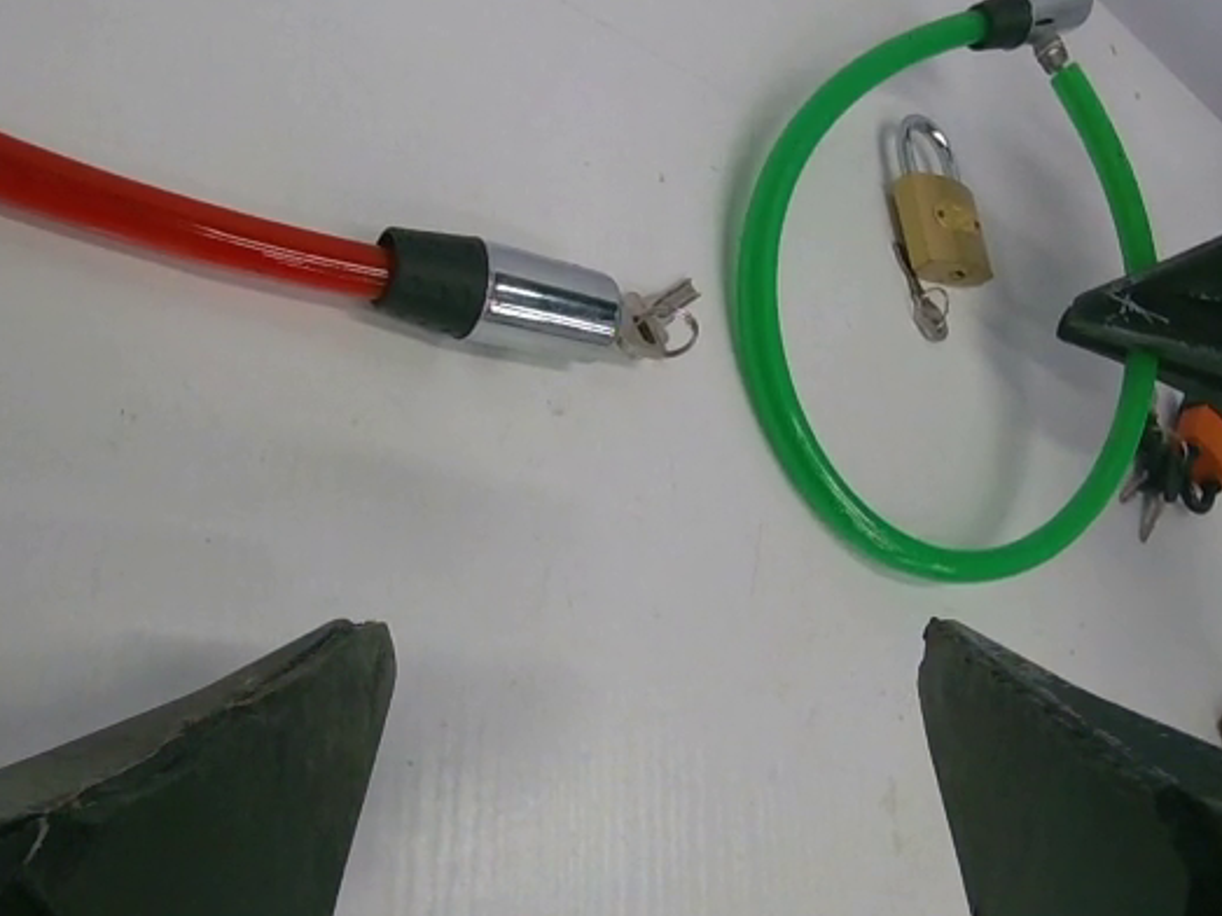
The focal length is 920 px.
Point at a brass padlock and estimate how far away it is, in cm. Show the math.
Pixel: (945, 253)
Endpoints: (911, 115), (954, 285)
Span in the image = sqrt((954 - 911)**2 + (285 - 115)**2) = 175 px
True span ~ 7.6 cm
Distance = focal length * true span / span in the image = 920 * 7.6 / 175 = 40.0 cm
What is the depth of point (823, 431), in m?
0.314
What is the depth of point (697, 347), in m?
0.286
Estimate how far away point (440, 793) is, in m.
0.203
